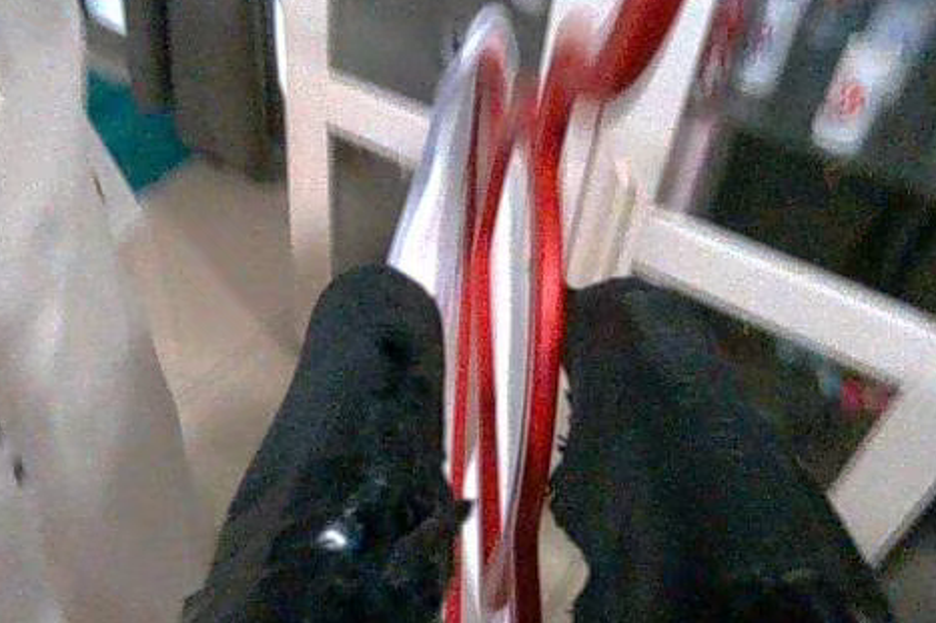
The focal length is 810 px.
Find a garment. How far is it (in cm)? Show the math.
Position in the image: (347, 427)
Endpoints: (241, 485), (451, 546)
Size in the image = √((451 - 241)² + (546 - 485)²) = 219 px
True size ≈ 1.8 cm
Distance = focal length × true size / size in the image = 810 × 1.8 / 219 = 6.7 cm
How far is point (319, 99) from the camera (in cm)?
88.4
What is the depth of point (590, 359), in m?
0.088
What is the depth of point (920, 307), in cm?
65.4
